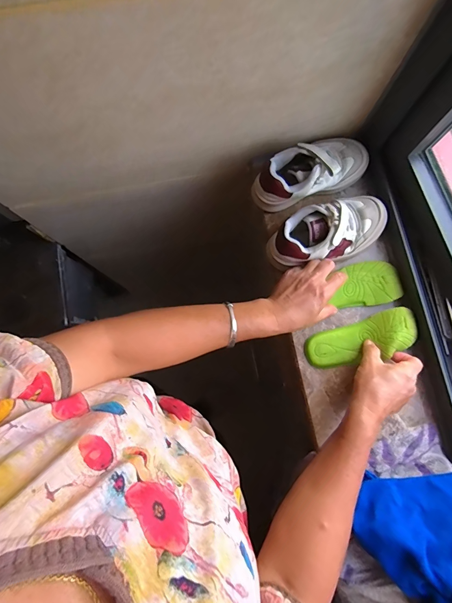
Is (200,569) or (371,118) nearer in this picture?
(200,569)

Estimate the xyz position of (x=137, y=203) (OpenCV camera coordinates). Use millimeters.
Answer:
(-178, -197, 642)

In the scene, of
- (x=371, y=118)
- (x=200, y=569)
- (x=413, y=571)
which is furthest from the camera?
(x=371, y=118)

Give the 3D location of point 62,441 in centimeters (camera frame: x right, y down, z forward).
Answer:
(-11.3, 9.7, 22.1)

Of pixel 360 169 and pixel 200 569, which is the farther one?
pixel 360 169

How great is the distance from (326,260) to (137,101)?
32.9 cm

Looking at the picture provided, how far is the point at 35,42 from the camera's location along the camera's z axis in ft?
1.005

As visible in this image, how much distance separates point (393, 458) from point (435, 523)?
3.16 inches

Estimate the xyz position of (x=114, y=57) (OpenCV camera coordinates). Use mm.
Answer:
(-117, -256, 336)

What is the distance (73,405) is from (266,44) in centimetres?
42.5

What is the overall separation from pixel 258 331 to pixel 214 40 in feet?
1.104

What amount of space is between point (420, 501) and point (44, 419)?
45.5cm

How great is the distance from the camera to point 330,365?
50.1 cm

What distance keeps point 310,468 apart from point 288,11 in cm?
51.6

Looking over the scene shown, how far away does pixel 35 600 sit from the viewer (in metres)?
0.155

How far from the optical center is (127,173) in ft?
1.754

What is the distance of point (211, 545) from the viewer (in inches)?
9.46

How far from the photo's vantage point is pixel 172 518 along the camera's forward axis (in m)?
0.237

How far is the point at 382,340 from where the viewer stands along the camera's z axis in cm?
48.6

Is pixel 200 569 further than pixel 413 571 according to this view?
No

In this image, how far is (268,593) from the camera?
296mm

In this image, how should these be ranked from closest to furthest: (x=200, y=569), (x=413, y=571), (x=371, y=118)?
(x=200, y=569)
(x=413, y=571)
(x=371, y=118)

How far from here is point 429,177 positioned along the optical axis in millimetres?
480
